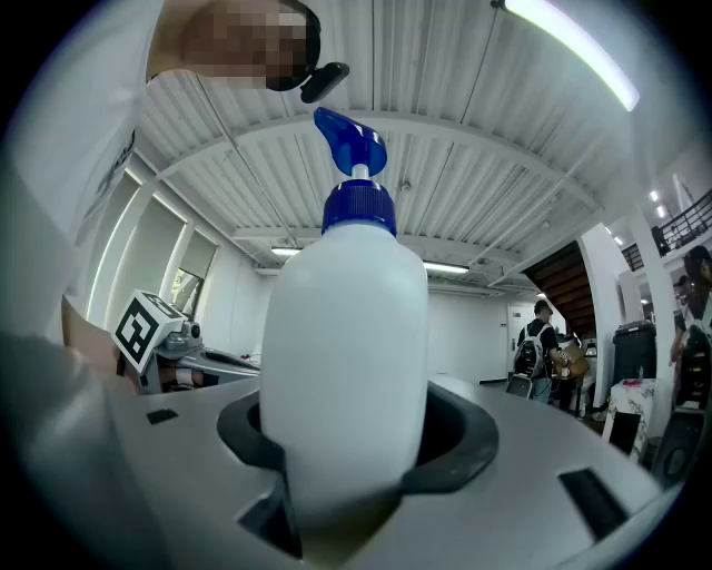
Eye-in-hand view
What is the depth value of the spot at pixel [442, 224]?
2.15 meters
Between the spot at pixel [460, 311] and the spot at pixel [273, 217], which is nearer the lens?
the spot at pixel [273, 217]
The spot at pixel [229, 321] closer than the spot at pixel [236, 188]?
nope
Camera-to-spot at pixel [210, 220] range?
2.18 meters
The spot at pixel [314, 167] — depth?
1.56 meters
Now find how far the spot at pixel [229, 321] is from the spot at pixel [210, 220].
2.02 meters
Any idea how far the spot at pixel [314, 167] is from the spot at pixel [442, 224]?
1.81 meters
